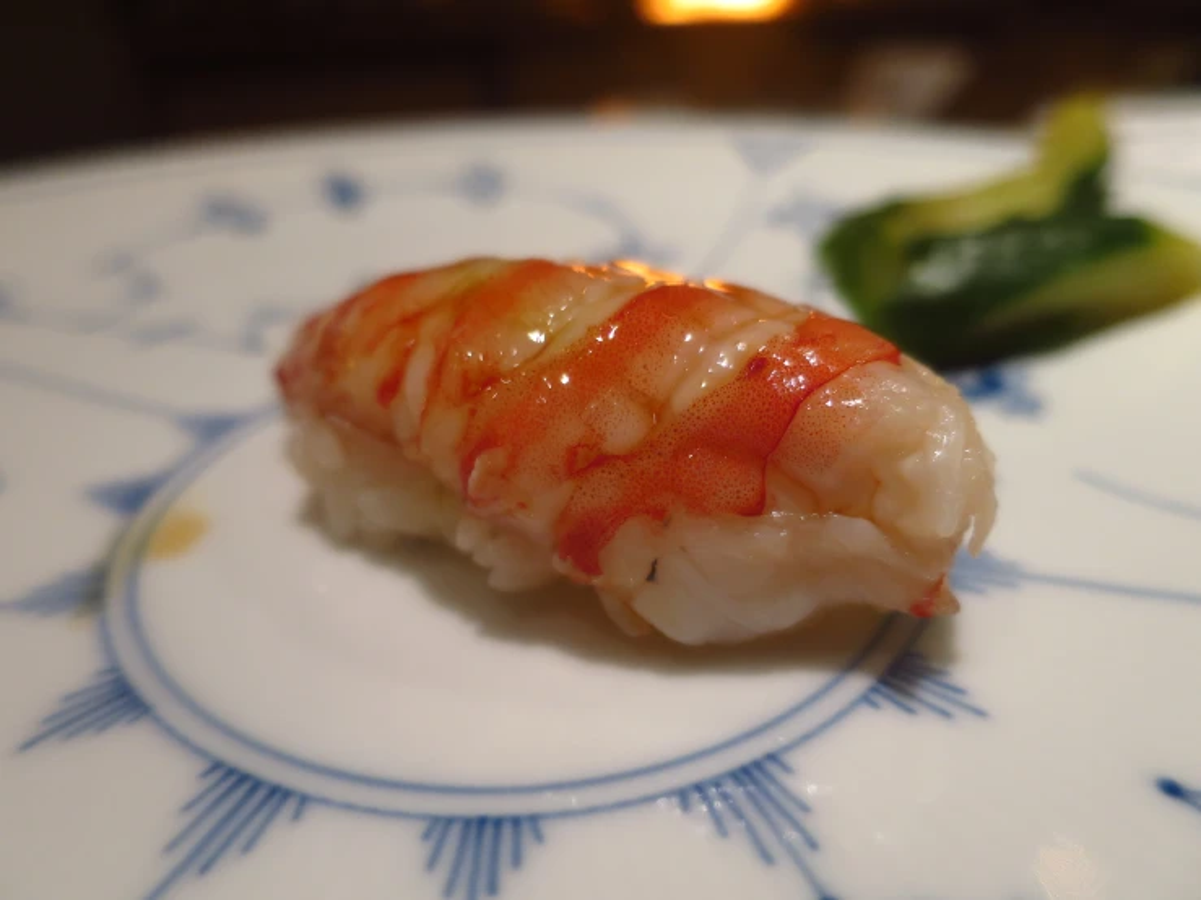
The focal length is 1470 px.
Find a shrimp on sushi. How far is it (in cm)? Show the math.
Location: (637, 444)
Edge pixels: (277, 376), (993, 507)
Size in the image = √((993 − 277)² + (507 − 376)²) = 728 px
True size ≈ 6.0 cm
Depth = focal length × true size ÷ size in the image = 1470 × 6.0 ÷ 728 = 12.1 cm
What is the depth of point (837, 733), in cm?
11.5
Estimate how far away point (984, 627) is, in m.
0.125
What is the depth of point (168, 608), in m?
0.135
